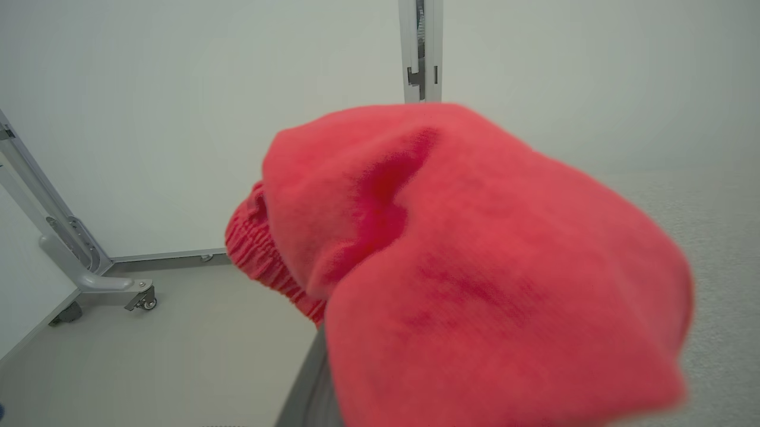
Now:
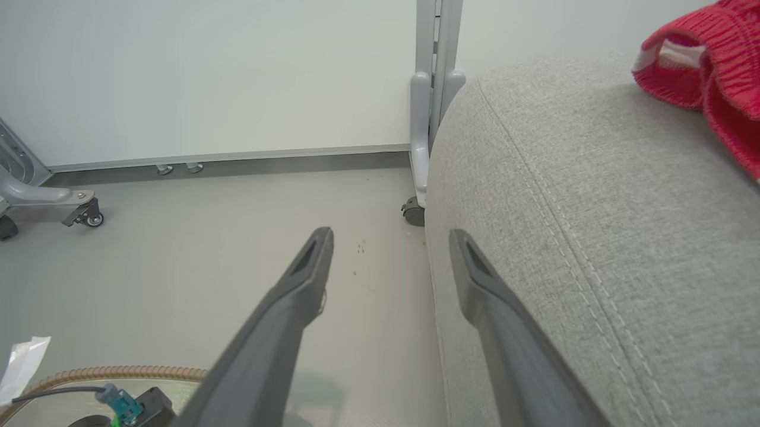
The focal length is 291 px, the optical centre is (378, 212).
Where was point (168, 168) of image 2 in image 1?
[210, 256]
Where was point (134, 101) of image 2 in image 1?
[191, 208]
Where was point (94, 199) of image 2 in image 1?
[151, 287]
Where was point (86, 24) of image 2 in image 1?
[163, 158]
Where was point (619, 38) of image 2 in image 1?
[564, 147]
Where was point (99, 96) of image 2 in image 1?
[164, 206]
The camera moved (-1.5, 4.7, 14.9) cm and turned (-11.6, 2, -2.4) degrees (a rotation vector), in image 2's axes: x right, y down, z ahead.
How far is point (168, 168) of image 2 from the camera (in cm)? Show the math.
Same point in image 1: (210, 256)
Lens distortion: small
With the camera's turn undone = (210, 256) rotated by (11.6, -2, 2.4) degrees = (197, 190)
Disparity in x = 197 - 168 = 29 px
Pixels from centre = 197 - 378 = -181 px
Depth = (focal length · move right - pixels from centre · move ahead) / disparity = (291 · (-1.5) - (-181) · 14.9) / 29 = (-436.5 - (-2696.9)) / 29 = 2260.4 / 29 = 77.9 cm
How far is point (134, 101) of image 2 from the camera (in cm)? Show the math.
Same point in image 1: (191, 208)
Lens distortion: too large to triangulate
Depth by eye ≈ 60.3 cm
